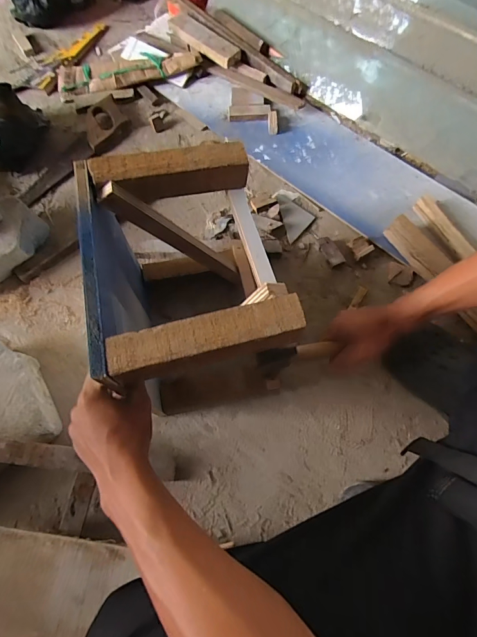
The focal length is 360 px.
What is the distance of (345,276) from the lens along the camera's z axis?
2.365 ft

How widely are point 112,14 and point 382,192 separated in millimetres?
921

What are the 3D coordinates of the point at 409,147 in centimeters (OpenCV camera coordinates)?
(38.5, -38.7, 81.0)

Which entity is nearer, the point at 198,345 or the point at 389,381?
the point at 198,345

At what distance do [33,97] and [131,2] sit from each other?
432 millimetres

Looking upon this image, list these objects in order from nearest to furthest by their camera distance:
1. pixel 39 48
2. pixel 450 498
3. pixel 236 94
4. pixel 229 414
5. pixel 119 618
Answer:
pixel 119 618 < pixel 450 498 < pixel 229 414 < pixel 236 94 < pixel 39 48

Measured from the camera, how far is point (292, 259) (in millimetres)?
739

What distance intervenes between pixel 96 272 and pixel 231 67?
76.2cm

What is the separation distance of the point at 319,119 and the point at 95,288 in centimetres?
73.8

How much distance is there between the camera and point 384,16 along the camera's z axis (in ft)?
2.521

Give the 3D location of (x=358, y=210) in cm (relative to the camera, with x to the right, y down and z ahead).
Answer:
(25.6, -23.0, 76.5)

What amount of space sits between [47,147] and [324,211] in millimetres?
622

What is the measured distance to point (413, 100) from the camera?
0.780 meters

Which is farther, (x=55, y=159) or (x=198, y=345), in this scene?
(x=55, y=159)

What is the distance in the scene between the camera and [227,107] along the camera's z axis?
33.89 inches

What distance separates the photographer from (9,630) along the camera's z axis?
45.1 centimetres

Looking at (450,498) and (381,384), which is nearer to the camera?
(450,498)

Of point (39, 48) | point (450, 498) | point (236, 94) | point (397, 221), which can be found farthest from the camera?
point (39, 48)

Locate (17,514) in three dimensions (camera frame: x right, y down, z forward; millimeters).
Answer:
(-346, 306, 561)

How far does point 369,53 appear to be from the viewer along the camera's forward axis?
0.805 meters

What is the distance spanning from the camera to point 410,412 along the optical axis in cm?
61.3

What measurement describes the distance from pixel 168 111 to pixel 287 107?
290 millimetres

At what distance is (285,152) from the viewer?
826mm
